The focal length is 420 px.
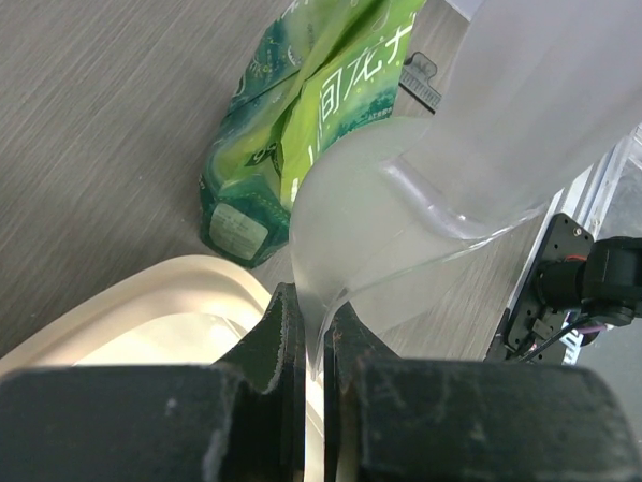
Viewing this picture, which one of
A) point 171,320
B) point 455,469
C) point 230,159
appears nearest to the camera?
point 455,469

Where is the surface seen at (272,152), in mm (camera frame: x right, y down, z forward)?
(-28, -50, 241)

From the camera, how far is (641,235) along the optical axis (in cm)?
61.6

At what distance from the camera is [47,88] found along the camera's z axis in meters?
0.396

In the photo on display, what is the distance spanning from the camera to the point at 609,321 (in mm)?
437

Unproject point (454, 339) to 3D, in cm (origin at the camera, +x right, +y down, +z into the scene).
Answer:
(15.9, 11.8, 49.9)

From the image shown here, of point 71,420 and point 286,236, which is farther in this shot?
point 286,236

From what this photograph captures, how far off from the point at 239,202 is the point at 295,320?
0.232 metres

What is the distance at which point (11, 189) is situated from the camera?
0.376 m

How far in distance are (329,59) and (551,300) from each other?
42.7 cm

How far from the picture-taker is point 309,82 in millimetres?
221

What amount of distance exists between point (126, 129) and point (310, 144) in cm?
25.7

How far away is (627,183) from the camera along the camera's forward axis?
2.033 ft

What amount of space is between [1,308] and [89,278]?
0.073 metres

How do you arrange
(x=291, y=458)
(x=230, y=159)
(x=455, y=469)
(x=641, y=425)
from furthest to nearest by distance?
(x=641, y=425) → (x=230, y=159) → (x=291, y=458) → (x=455, y=469)

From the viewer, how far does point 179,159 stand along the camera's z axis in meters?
0.426

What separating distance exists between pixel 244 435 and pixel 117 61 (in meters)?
0.469

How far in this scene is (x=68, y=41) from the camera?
1.334 feet

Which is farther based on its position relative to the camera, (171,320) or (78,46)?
(78,46)

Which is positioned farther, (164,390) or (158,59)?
(158,59)

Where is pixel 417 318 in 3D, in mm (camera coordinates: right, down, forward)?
(111, 89, 485)

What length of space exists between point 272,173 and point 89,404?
0.246 meters

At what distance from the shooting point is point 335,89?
28.6 centimetres
